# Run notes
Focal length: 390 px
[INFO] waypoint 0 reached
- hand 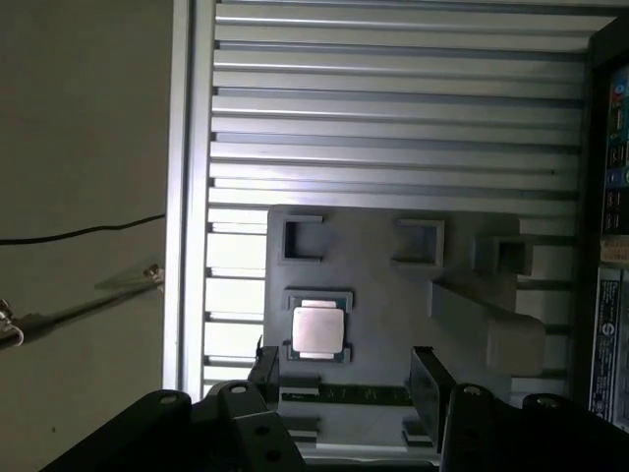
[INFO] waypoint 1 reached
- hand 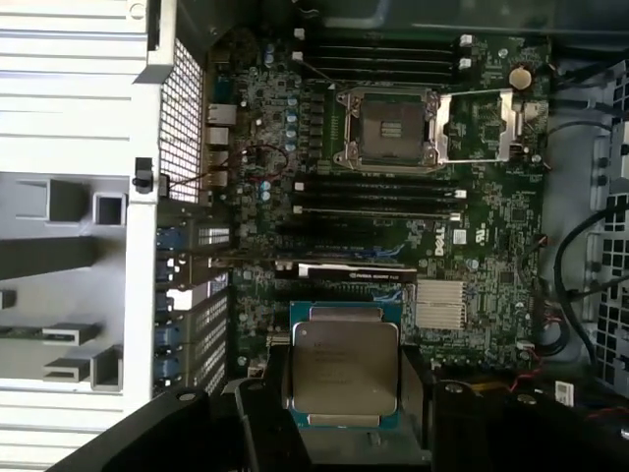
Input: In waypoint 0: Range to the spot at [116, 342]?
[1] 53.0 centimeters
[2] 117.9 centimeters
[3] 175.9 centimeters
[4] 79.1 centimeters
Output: 2
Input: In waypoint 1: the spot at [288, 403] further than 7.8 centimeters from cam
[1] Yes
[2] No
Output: 1
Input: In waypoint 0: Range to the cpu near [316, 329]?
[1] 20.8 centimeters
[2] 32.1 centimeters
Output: 2
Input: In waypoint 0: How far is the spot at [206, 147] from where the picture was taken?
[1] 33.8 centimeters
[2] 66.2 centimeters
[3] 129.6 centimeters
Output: 1
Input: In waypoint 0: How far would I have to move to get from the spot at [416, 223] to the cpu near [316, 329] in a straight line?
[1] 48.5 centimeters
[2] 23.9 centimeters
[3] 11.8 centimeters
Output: 3
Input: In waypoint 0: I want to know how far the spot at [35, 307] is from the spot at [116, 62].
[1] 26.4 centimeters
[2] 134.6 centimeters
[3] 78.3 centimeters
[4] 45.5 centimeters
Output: 3
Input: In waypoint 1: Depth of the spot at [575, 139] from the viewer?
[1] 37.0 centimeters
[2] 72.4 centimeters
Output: 1
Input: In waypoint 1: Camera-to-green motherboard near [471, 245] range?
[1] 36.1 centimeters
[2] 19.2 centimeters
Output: 1
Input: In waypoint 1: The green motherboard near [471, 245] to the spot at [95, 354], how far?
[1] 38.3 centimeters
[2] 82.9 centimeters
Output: 1
